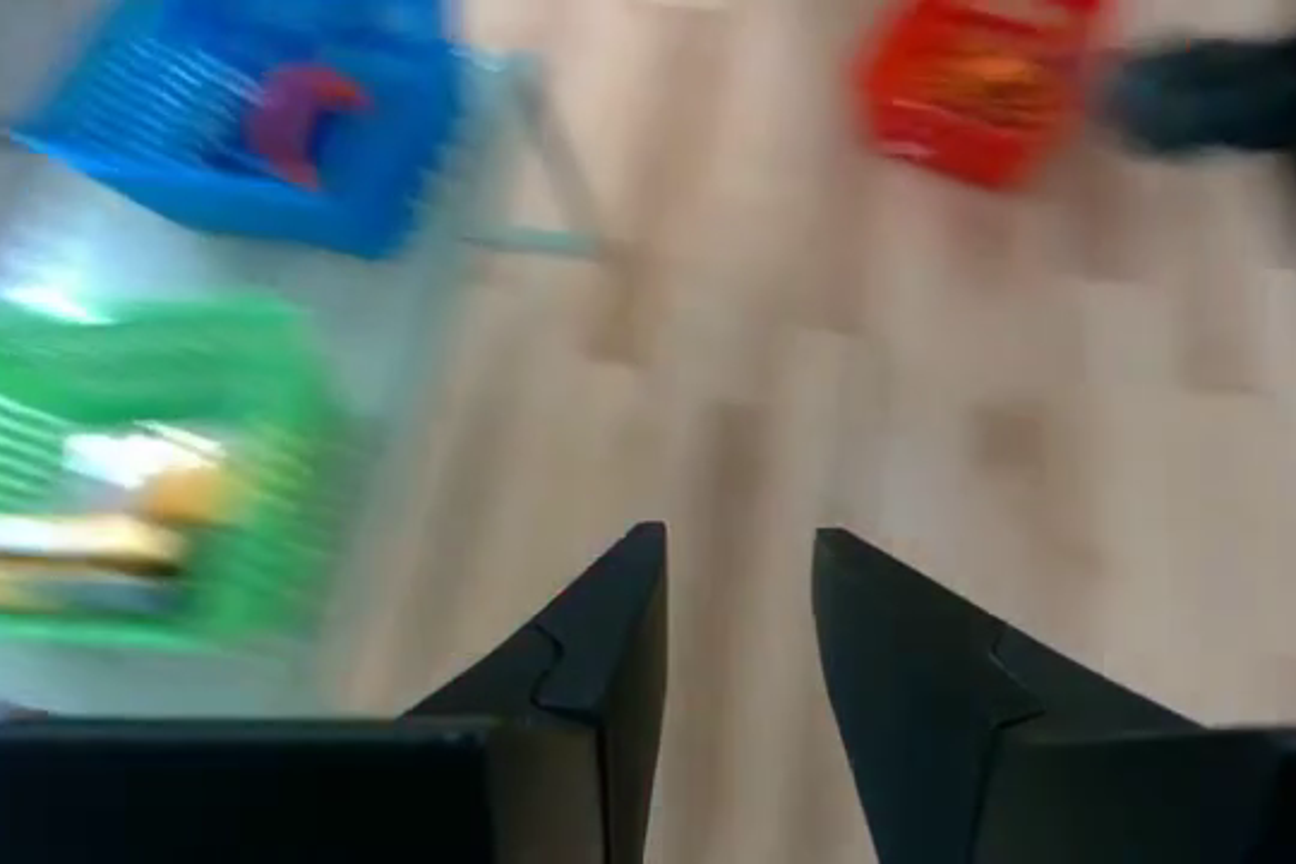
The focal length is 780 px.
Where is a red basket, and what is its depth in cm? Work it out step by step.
Location: (958, 44)
Edge pixels: (860, 93), (1083, 93)
Apparent span = 1083 - 860 = 223 px
Physical span ≈ 13.6 cm
Distance from the camera = focal length * physical span / apparent span = 780 * 13.6 / 223 = 47.6 cm
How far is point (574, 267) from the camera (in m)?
0.491
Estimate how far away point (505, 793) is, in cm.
3.8
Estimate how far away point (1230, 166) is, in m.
0.434
